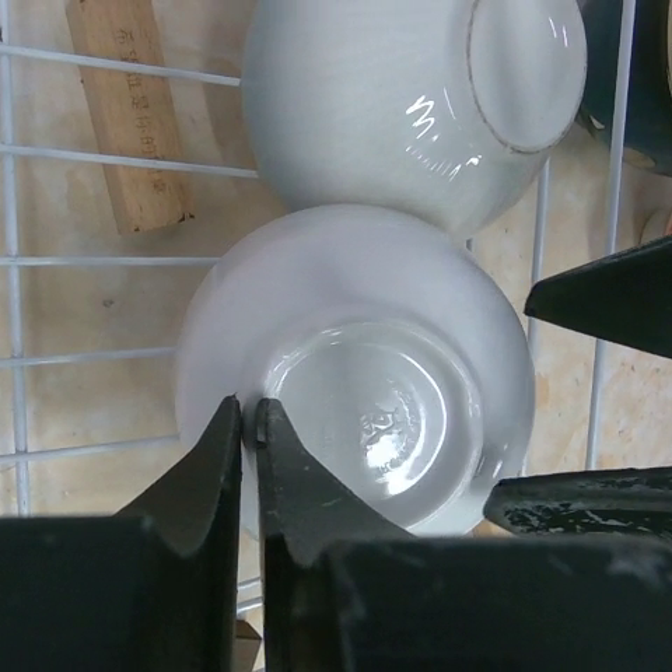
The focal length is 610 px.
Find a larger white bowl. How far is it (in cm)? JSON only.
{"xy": [412, 94], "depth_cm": 17.0}
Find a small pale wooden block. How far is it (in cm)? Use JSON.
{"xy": [119, 105], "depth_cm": 19.5}
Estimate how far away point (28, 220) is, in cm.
19.9
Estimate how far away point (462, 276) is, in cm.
15.3
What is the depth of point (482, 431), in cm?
14.9
